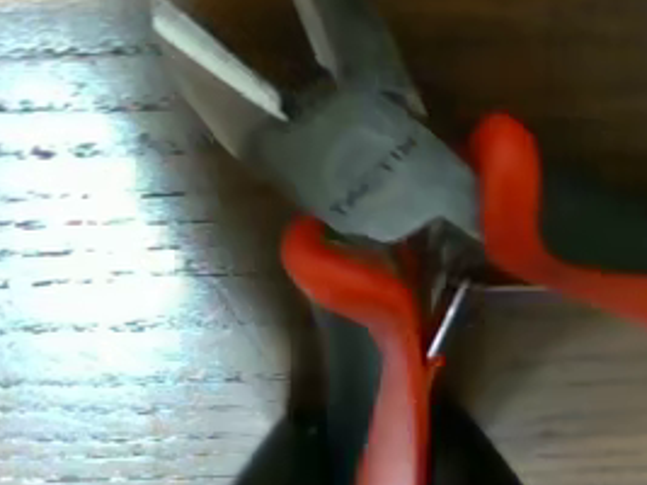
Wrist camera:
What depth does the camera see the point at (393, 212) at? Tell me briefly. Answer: The point at (393, 212) sits about 0.069 metres away.
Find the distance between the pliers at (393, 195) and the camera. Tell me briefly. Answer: The pliers at (393, 195) sits about 0.068 metres away.
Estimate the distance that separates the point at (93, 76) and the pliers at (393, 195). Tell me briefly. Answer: It comes to 0.029 metres.
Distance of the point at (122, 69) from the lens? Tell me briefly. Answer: About 0.071 metres.
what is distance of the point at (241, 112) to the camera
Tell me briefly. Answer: Depth: 0.069 metres.
